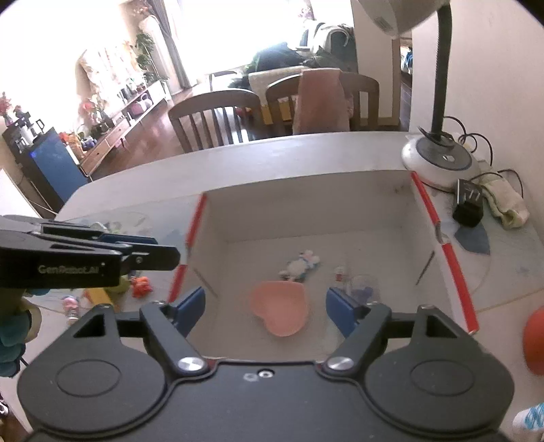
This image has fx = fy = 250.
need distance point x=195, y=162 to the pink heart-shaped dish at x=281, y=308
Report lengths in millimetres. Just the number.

444

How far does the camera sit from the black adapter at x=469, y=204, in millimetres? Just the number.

288

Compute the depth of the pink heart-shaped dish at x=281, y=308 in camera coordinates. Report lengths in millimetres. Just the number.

282

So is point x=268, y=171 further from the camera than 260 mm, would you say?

yes

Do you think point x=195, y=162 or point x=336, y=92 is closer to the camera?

point x=195, y=162

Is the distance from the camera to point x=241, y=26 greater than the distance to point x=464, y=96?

yes

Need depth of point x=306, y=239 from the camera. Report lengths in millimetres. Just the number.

364

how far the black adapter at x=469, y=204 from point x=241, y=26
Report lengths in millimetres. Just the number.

4671

